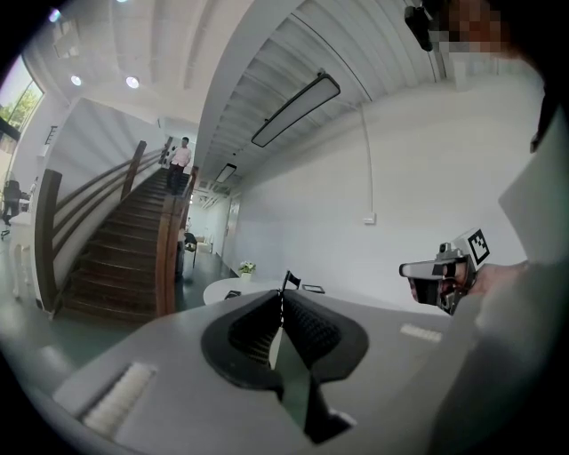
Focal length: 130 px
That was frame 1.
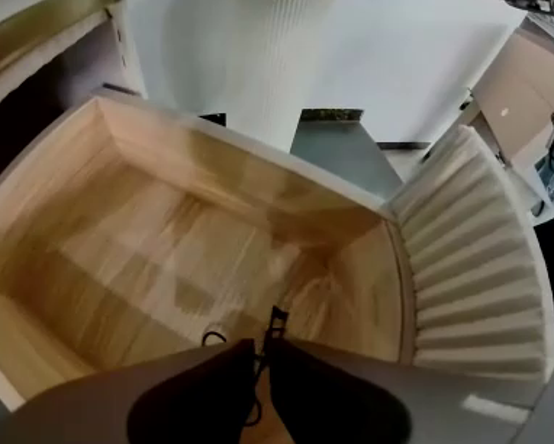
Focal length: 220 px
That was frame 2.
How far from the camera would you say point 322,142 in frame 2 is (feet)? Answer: Roughly 3.8 ft.
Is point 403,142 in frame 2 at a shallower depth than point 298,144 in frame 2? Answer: no
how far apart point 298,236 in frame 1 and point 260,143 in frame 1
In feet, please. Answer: About 4.2 ft apart.
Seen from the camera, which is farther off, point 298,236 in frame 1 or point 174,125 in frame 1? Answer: It would be point 174,125 in frame 1.
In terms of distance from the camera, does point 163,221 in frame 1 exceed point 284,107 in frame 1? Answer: no
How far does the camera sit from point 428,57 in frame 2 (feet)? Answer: Approximately 3.3 ft.
